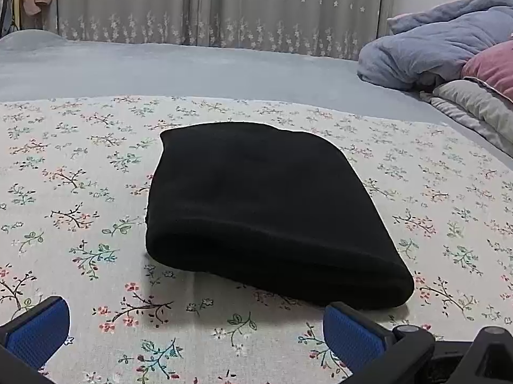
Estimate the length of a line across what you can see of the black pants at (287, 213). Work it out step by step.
Physical span ≈ 20.6 cm
Opposite edges: (150, 187), (389, 233)
Span in pixels = √((389 - 150)² + (233 - 187)²) = 243 px
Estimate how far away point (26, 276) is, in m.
0.302
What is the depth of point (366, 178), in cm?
47.4
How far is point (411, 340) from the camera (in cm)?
8.2
